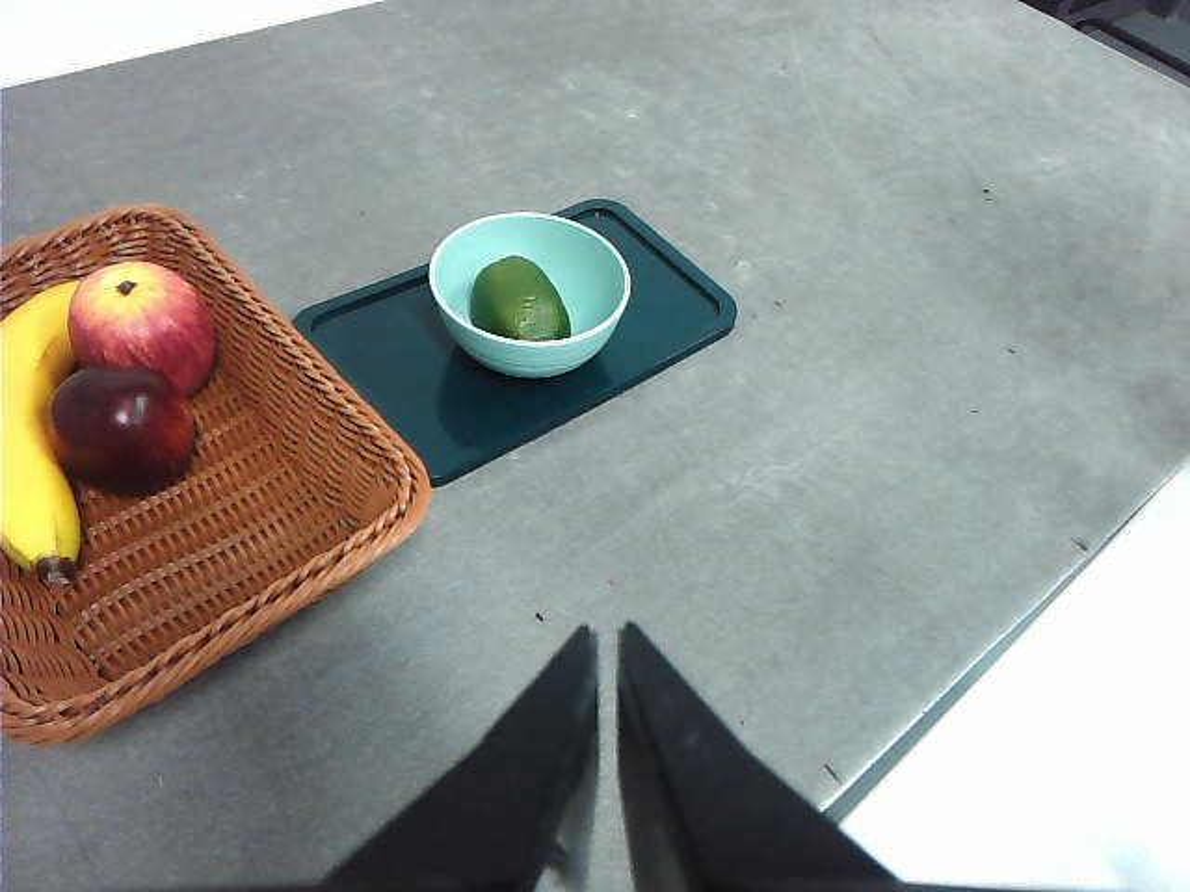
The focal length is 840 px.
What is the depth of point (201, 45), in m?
0.738
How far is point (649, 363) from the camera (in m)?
0.551
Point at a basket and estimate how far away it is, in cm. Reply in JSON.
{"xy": [304, 487], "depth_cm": 45.5}
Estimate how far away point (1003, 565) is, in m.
0.484
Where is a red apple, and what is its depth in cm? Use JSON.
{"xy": [138, 314], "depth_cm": 43.2}
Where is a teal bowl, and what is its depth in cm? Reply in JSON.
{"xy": [581, 261], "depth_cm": 54.2}
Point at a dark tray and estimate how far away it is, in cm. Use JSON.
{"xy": [460, 413], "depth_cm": 50.9}
